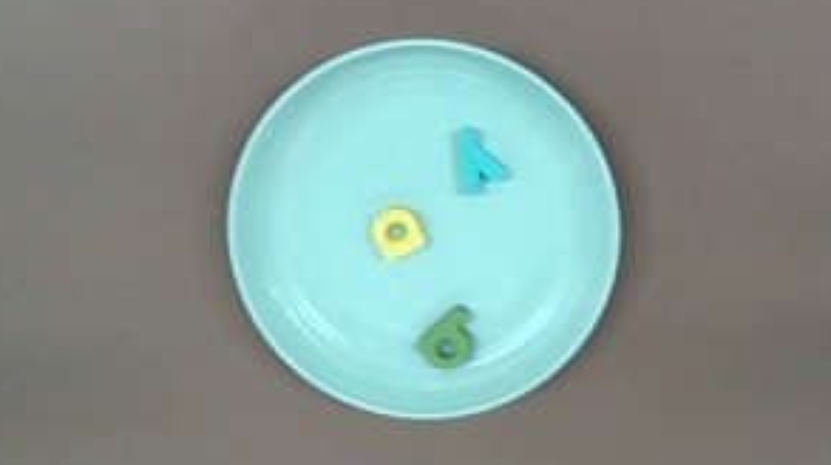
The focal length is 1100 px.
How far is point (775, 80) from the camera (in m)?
0.563
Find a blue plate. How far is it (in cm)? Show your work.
Pixel: (452, 146)
Edges: (287, 92), (560, 364)
Size in pixels = √((560 - 287)² + (364 - 92)²) = 385 px
Actual size ≈ 19.8 cm
Depth = focal length · actual size / size in pixels = 1100 · 19.8 / 385 = 56.6 cm
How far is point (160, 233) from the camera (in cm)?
58.7
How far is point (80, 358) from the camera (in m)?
0.600
